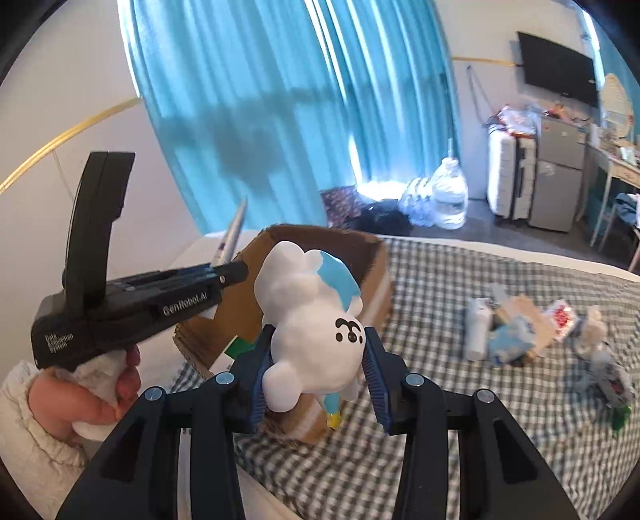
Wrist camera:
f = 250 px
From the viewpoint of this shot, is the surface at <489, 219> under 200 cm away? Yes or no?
Yes
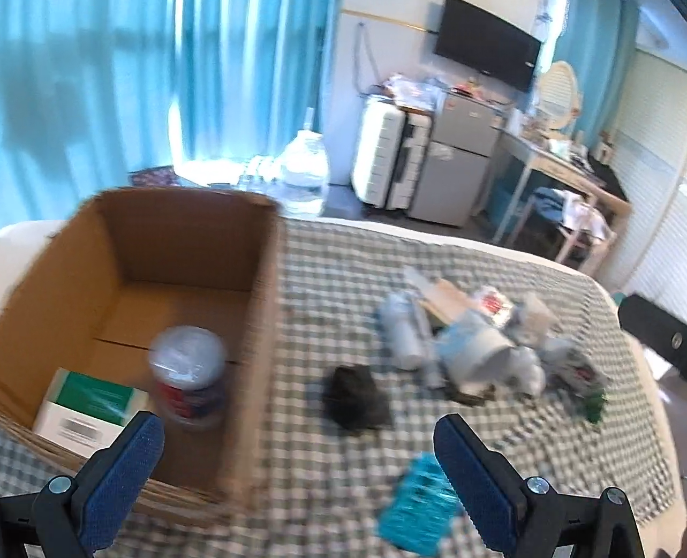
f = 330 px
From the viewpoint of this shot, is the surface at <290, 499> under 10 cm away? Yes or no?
No
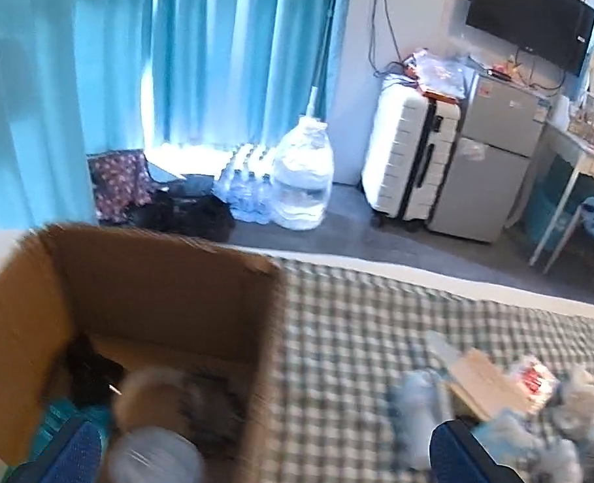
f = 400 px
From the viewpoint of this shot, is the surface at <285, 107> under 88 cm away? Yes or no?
No
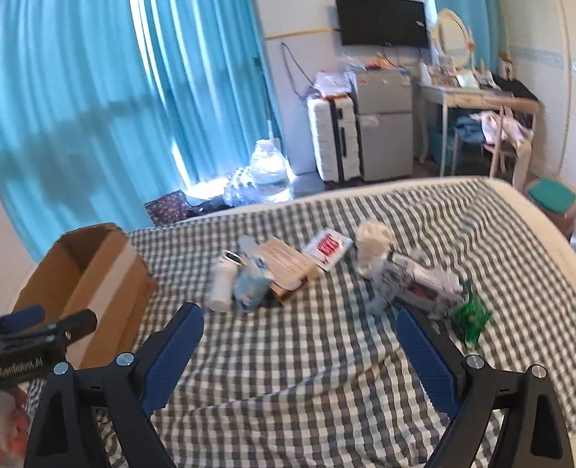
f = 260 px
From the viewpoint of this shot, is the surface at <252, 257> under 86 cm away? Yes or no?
Yes
